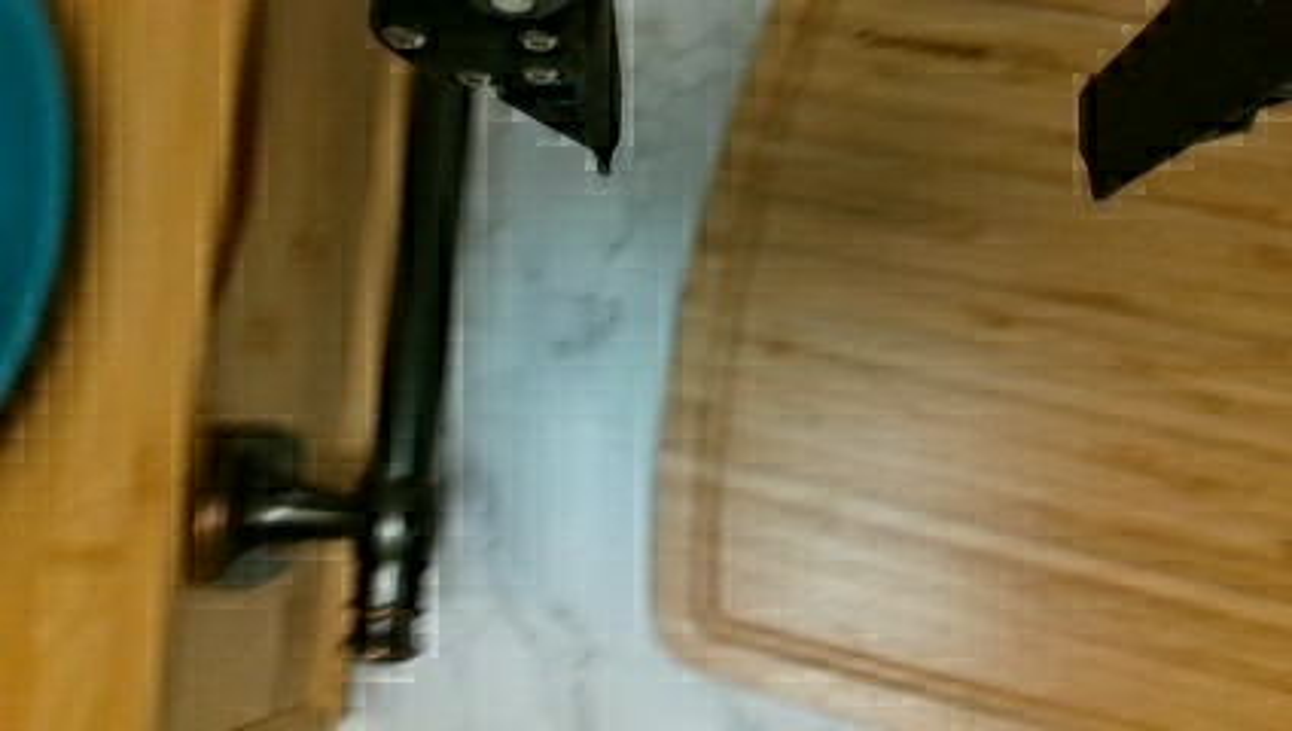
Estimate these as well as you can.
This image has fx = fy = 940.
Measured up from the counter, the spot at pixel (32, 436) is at 5.2 inches.
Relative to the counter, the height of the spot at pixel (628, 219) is 0.0 inches.
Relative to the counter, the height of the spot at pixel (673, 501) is 0.6 inches.
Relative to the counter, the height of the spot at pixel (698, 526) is 0.6 inches.
